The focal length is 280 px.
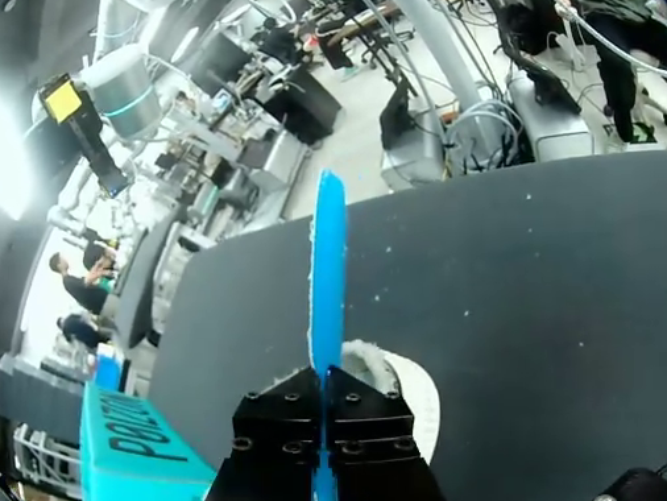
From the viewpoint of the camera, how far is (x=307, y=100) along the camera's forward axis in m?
1.843

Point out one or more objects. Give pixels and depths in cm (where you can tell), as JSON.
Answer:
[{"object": "shoe", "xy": [404, 389]}, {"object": "thin blue insole", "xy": [327, 276], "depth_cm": 10.8}]

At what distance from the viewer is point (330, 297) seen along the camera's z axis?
0.348ft

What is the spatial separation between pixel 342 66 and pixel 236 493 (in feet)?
9.437

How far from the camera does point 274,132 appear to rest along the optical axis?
6.507 ft

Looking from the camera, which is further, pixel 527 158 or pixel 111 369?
pixel 111 369

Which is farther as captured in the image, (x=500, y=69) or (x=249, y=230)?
(x=249, y=230)

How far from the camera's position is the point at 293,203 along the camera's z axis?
189.8 centimetres

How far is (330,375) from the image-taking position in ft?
0.322

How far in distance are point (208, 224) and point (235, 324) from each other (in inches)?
114.51

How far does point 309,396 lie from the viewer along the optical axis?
0.082 meters

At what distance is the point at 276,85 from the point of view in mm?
1764

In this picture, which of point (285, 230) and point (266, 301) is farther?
point (285, 230)

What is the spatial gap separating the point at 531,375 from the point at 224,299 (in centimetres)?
39.0

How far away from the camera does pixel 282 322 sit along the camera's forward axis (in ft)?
0.922

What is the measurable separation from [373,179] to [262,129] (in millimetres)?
1188

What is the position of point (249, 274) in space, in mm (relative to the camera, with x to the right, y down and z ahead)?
(-115, 33, 372)

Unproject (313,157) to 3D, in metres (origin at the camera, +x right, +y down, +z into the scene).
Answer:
(-0.150, -0.708, 2.036)
